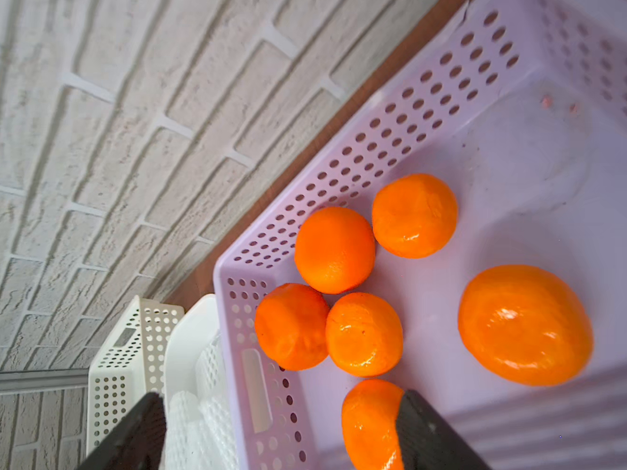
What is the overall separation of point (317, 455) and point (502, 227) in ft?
0.801

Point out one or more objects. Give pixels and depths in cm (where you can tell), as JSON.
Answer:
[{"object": "white foam nets", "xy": [197, 440]}, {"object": "purple basket", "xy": [383, 122], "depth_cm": 25.2}]

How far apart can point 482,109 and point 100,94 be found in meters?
0.344

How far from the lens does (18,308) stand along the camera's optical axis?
0.512 m

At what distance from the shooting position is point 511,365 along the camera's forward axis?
0.191 metres

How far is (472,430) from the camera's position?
0.760 feet

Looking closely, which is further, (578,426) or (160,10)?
(160,10)

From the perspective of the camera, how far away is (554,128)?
0.758 feet

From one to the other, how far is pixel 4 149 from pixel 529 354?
476mm

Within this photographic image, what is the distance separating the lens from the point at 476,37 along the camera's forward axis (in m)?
0.215

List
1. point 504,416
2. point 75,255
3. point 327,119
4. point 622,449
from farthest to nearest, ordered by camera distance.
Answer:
1. point 75,255
2. point 327,119
3. point 504,416
4. point 622,449

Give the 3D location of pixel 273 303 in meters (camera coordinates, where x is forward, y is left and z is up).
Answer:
(0.288, 0.038, -0.058)

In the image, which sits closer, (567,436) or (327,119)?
(567,436)

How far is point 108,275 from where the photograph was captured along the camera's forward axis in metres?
0.518

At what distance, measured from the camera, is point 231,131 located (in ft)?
1.232

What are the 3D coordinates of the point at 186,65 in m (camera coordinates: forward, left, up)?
(0.297, 0.125, 0.155)

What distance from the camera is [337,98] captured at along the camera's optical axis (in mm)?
375

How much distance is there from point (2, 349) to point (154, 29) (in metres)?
0.724
